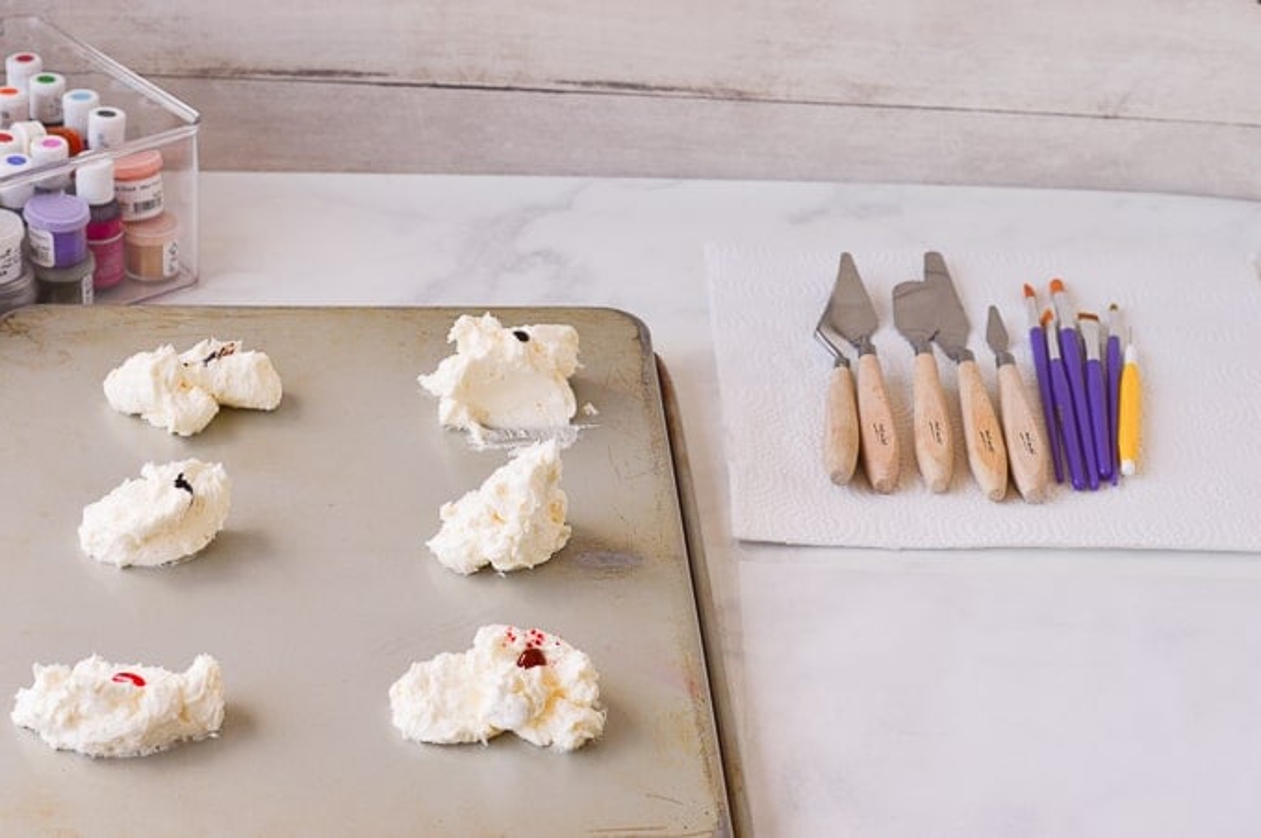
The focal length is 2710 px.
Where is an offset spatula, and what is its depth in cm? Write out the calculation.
Pixel: (968, 384)
Endpoints: (931, 253), (1000, 499)
Span in the image = √((1000 - 931)² + (499 - 253)²) = 255 px
Real span ≈ 16.3 cm
Distance = focal length × real span / span in the image = 2710 × 16.3 / 255 = 173.2 cm
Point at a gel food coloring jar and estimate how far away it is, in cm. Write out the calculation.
Pixel: (56, 228)
Endpoints: (50, 193), (62, 266)
Span in the image = √((62 - 50)² + (266 - 193)²) = 74 px
Real span ≈ 4.7 cm
Distance = focal length × real span / span in the image = 2710 × 4.7 / 74 = 172.1 cm
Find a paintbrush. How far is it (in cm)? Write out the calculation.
Pixel: (1076, 379)
Endpoints: (1057, 279), (1095, 488)
Span in the image = √((1095 - 1057)² + (488 - 279)²) = 212 px
Real span ≈ 14.2 cm
Distance = focal length × real span / span in the image = 2710 × 14.2 / 212 = 181.5 cm
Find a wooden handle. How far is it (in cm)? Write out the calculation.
Pixel: (981, 432)
Endpoints: (967, 362), (996, 499)
Span in the image = √((996 - 967)² + (499 - 362)²) = 140 px
Real span ≈ 8.9 cm
Distance = focal length × real span / span in the image = 2710 × 8.9 / 140 = 172.3 cm
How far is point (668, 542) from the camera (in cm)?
160.6
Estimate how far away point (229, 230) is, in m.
1.91
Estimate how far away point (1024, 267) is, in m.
1.92
